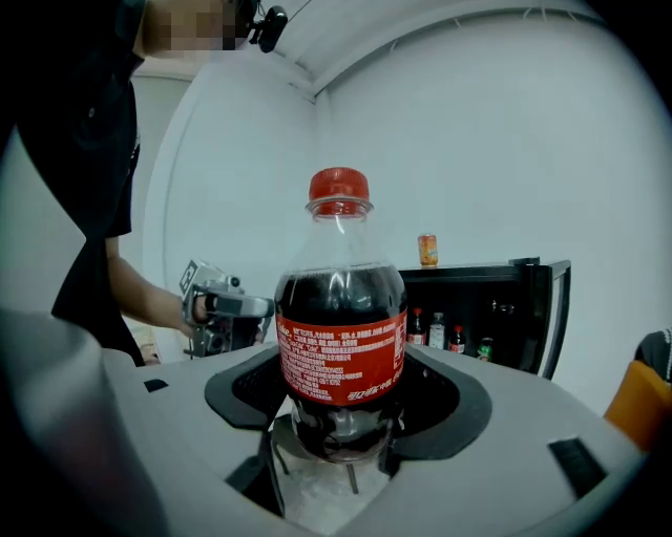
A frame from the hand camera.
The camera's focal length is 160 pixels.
Q: Distance of the drink near x=341, y=325 from the lens (centimeters)? If it isn't there, say 'can't see it'.
A: 6.4 cm
Q: how far away is point x=389, y=334 from the camera in this shot
Report lengths in centimeters.
A: 7.0 cm
